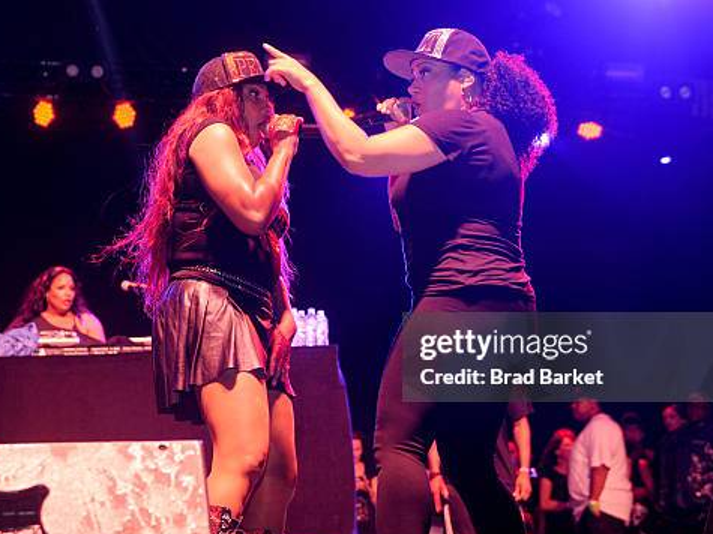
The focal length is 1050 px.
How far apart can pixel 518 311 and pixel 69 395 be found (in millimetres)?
2659

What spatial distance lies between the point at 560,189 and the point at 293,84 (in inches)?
330

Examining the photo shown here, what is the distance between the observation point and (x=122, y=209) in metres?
10.4

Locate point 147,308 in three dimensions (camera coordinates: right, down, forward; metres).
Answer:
(-0.73, 0.14, 3.66)

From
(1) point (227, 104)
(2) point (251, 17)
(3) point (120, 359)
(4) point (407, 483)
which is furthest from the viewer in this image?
(2) point (251, 17)

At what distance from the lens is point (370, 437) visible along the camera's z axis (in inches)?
398

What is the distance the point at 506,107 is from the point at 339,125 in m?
0.60

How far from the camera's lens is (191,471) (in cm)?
218

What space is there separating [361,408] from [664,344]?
3.57 m

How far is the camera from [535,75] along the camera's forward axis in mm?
3493

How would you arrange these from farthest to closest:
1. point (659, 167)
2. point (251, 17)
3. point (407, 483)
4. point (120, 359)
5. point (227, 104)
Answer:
point (659, 167), point (251, 17), point (120, 359), point (227, 104), point (407, 483)

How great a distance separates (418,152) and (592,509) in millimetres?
5820

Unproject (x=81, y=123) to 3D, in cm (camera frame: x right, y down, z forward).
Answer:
(-239, -125, 910)

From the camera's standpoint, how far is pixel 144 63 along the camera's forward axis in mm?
8886

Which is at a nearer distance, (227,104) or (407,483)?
(407,483)

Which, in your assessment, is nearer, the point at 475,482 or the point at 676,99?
the point at 475,482

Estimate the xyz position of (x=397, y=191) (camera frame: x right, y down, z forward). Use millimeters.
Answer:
(126, -235, 3279)

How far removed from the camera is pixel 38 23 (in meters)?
8.76

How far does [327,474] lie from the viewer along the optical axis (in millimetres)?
4958

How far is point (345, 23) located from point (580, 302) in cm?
439

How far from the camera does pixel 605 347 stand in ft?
38.9

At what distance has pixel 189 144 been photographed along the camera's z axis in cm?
318

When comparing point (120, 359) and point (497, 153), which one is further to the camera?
point (120, 359)
